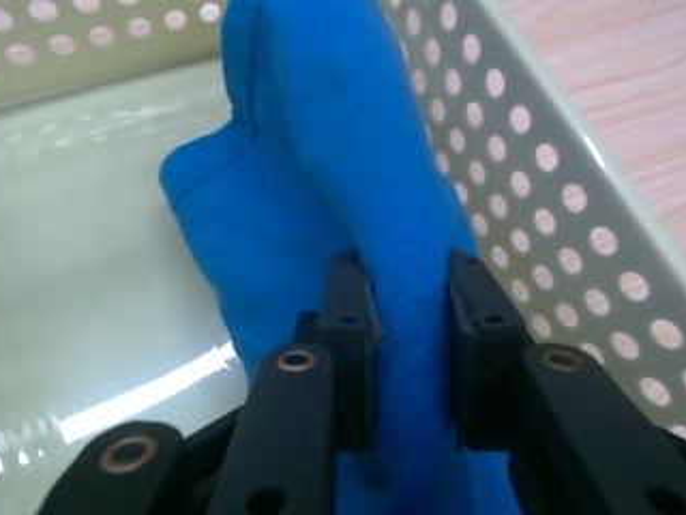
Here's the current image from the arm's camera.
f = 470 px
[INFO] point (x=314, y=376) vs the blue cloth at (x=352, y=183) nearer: Point (x=314, y=376).
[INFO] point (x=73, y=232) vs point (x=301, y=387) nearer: Point (x=301, y=387).
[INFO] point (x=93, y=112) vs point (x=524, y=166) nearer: Point (x=524, y=166).
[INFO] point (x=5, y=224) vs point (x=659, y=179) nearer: Point (x=5, y=224).
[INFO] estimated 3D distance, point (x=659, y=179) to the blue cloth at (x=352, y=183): 0.213 metres.
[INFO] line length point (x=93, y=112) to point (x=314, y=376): 0.184 metres.
